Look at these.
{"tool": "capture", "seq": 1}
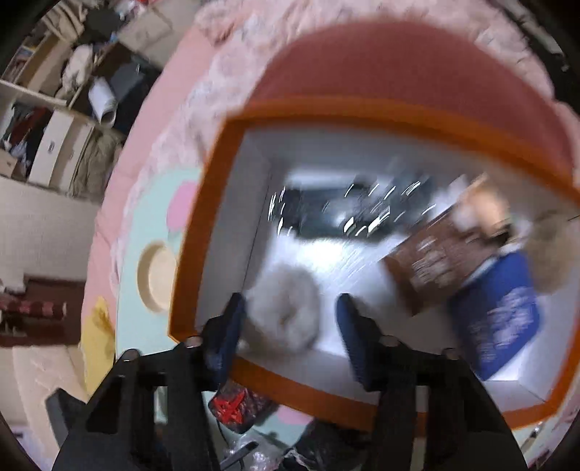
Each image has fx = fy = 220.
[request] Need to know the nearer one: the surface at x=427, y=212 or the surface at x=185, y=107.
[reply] the surface at x=427, y=212
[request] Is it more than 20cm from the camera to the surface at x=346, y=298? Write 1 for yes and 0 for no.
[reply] 0
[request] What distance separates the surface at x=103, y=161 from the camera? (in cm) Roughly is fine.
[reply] 115cm or so.
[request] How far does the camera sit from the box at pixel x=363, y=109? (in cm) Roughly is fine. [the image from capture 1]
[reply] Depth: 8cm.
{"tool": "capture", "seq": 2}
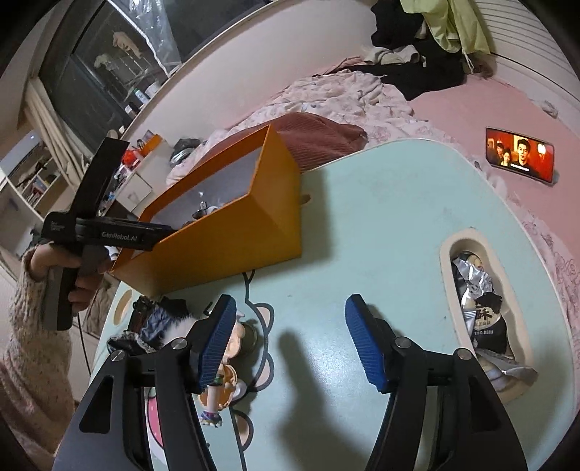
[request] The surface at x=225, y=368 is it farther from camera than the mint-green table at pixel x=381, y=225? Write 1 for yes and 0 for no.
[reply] 0
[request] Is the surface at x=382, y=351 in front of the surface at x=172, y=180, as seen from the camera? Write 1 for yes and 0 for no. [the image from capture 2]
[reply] 1
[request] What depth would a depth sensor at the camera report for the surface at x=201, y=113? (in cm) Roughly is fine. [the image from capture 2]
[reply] The camera is 117cm from the surface at x=201, y=113.
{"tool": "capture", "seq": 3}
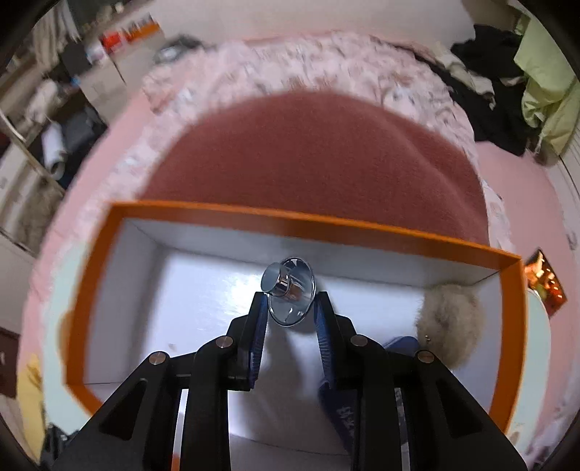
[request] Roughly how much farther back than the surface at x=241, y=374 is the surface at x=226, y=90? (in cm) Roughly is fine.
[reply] Roughly 33cm farther from the camera.
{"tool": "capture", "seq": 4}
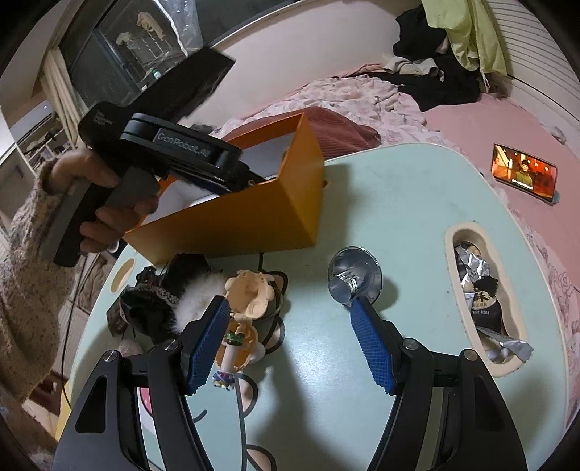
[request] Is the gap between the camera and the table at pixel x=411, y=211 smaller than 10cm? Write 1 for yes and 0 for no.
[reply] 0
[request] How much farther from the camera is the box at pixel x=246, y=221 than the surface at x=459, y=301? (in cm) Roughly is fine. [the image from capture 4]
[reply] Something like 7cm.
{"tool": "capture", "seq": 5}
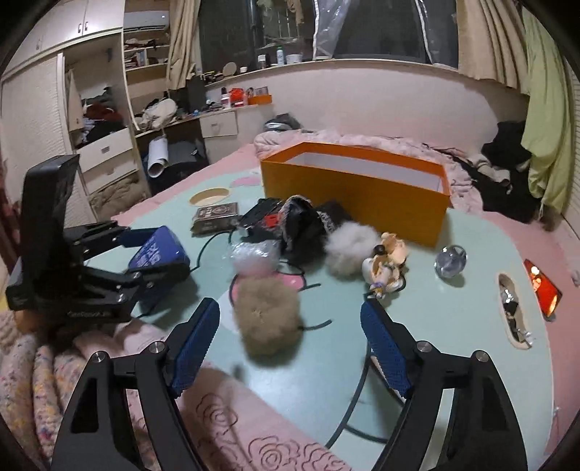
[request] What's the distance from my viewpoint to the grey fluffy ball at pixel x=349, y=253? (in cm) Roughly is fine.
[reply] About 18cm.
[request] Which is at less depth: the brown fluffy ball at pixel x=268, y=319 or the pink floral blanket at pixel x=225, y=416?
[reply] The pink floral blanket is nearer the lens.
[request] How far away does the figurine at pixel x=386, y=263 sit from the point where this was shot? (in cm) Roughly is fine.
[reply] 17cm, roughly.
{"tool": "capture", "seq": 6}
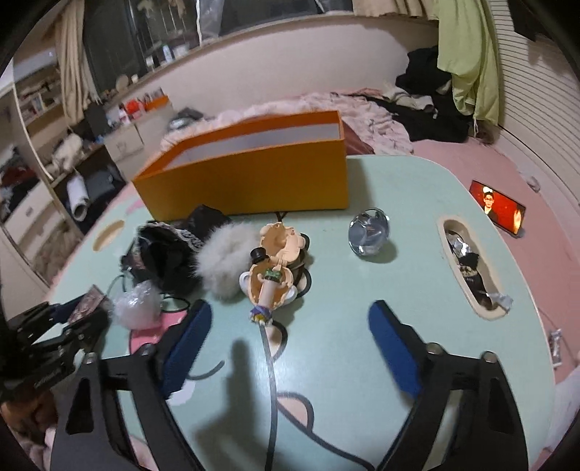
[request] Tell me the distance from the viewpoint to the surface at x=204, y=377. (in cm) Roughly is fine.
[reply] The surface at x=204, y=377 sits about 11cm away.
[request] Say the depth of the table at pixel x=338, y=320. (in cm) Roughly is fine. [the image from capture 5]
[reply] 15cm.
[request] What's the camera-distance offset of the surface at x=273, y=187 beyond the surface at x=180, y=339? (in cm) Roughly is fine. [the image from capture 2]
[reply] 8cm farther.
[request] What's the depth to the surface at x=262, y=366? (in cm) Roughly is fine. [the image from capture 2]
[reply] Estimated at 13cm.
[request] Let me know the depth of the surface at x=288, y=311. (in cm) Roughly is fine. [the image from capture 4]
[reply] Looks like 14cm.
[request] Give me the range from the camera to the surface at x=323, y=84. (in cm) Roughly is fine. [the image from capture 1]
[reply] 12cm or so.
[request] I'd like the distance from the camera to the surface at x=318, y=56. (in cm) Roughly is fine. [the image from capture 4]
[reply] Depth: 89cm.
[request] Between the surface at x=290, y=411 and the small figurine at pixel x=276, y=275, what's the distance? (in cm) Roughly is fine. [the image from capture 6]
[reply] They're about 8cm apart.
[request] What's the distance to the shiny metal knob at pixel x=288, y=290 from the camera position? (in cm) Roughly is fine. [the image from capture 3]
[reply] It's roughly 10cm from the lens.
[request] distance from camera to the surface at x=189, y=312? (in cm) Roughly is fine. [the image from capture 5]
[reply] It's roughly 17cm from the lens.
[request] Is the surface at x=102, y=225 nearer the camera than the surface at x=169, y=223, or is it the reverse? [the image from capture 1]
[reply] Should be the surface at x=169, y=223.
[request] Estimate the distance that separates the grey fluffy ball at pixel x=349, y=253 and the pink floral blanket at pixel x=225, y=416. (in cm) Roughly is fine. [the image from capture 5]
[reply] Approximately 15cm.
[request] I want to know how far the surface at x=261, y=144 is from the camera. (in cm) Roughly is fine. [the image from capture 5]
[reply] It's 114cm away.
